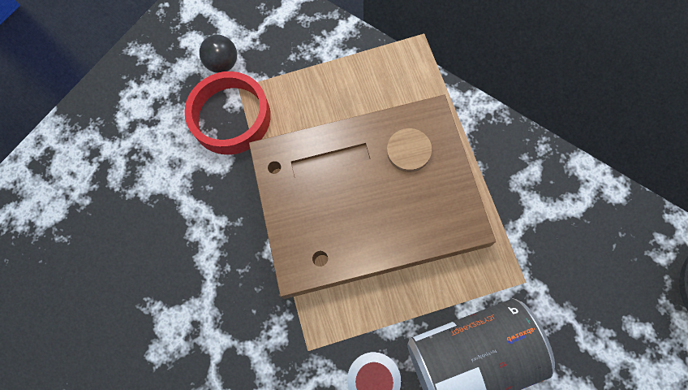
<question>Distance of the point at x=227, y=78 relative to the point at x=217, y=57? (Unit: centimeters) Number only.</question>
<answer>2.5</answer>
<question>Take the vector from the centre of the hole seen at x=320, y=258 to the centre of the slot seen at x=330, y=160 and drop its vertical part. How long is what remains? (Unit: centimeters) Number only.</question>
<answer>10.5</answer>
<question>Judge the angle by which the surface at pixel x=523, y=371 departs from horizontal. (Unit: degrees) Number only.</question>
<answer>35</answer>
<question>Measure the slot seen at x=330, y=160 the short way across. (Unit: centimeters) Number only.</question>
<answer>1.9</answer>
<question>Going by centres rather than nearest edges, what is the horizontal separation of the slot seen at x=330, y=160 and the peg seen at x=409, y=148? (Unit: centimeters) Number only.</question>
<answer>8.3</answer>
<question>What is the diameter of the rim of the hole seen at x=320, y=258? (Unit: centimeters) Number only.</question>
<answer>1.6</answer>
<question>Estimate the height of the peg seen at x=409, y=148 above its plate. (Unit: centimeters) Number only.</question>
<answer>0.8</answer>
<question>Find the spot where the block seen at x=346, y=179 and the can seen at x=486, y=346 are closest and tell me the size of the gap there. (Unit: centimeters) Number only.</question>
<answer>5.8</answer>
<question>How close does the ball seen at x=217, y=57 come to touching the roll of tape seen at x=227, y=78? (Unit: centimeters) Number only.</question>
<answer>0.5</answer>
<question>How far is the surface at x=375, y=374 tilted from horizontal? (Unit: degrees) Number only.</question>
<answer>0</answer>
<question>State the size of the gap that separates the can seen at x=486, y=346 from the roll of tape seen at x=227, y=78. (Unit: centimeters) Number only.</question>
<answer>26.6</answer>
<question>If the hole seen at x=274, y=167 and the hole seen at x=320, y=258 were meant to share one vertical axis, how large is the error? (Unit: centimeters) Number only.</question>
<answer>11.0</answer>
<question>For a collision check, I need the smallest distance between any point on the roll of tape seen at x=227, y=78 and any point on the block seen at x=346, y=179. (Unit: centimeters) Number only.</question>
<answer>0.4</answer>
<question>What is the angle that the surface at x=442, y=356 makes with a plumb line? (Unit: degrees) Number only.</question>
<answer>68</answer>
